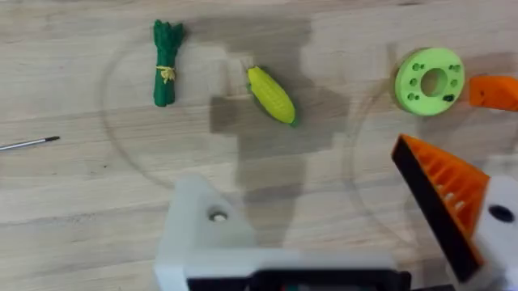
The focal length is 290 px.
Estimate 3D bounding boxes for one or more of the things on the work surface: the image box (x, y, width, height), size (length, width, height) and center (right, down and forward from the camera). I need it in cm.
1. green toy vegetable bundle: [154, 20, 31, 87], [10.2, 3.3, 2.7], [-11.5, -10.1, 37.6] cm
2. light green plastic ring: [395, 48, 70, 68], [9.2, 8.4, 2.9], [23.2, -8.6, 40.7] cm

